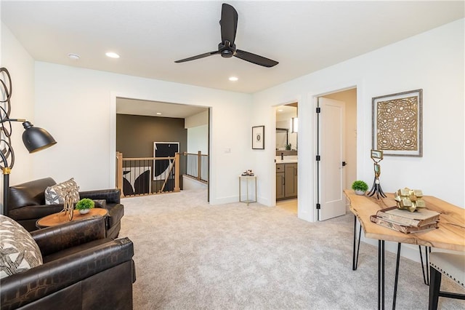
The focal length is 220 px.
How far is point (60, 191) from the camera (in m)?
2.41
